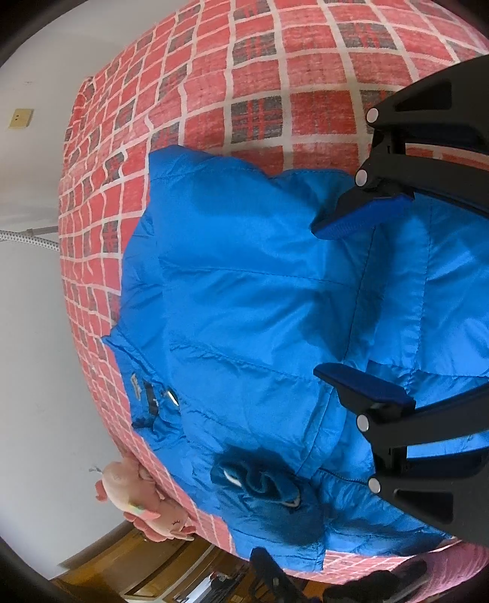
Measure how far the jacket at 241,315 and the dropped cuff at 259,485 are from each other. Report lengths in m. 0.152
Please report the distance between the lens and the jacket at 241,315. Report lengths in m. 0.149
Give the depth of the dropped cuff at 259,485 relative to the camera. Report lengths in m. 0.154
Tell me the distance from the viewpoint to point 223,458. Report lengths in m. 0.193
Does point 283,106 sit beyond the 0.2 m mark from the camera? No
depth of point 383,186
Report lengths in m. 0.064
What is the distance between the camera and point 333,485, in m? 0.153
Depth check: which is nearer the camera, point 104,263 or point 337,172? point 337,172
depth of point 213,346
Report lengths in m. 0.164
